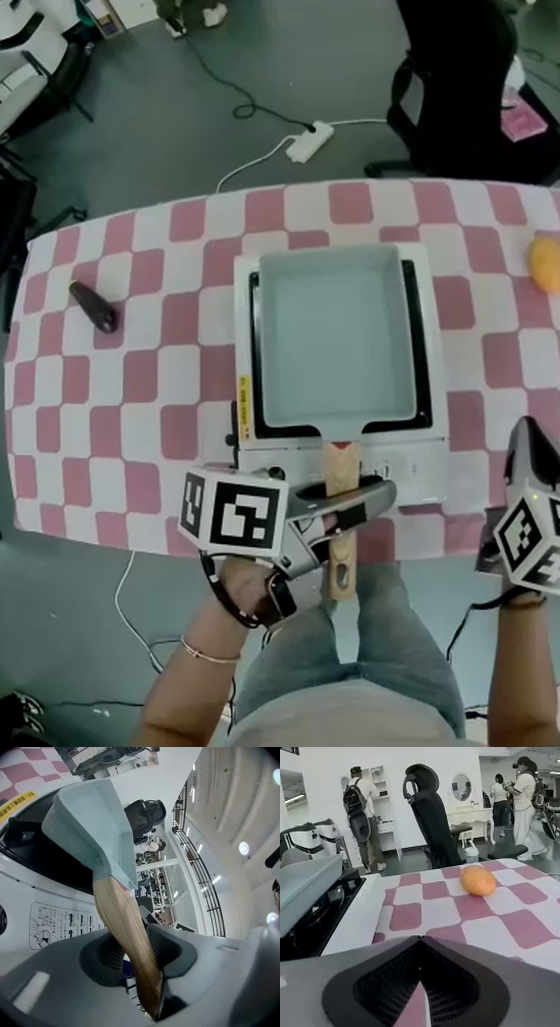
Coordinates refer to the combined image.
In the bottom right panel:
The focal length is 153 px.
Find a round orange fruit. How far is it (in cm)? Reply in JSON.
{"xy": [479, 881], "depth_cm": 30.6}
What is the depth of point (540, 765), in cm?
414.5
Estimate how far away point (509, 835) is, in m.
3.648
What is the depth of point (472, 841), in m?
3.431
